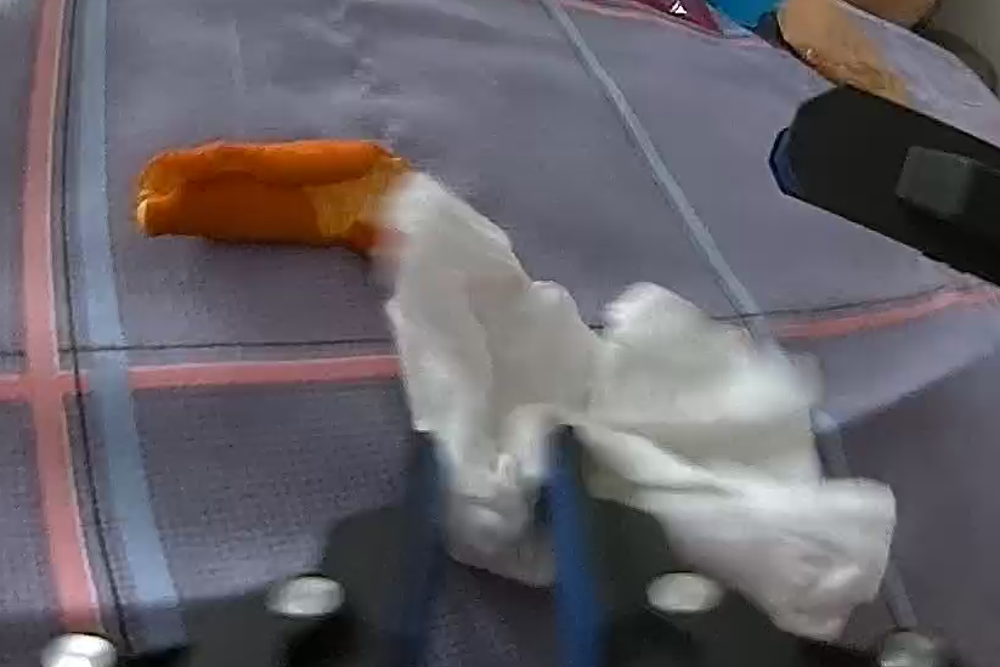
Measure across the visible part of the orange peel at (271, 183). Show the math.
Physical size ~ 1.9 cm
Edge pixels: (266, 245), (275, 142)
Size in pixels = sqrt((275 - 266)**2 + (245 - 142)**2) = 103 px
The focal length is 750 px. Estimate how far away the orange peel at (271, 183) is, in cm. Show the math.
Depth = focal length * physical size / size in pixels = 750 * 1.9 / 103 = 13.8 cm
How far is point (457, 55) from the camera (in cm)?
19.8
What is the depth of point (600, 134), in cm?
20.6
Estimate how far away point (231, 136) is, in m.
0.14
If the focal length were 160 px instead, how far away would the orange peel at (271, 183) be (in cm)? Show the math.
Depth = focal length * physical size / size in pixels = 160 * 1.9 / 103 = 3.0 cm
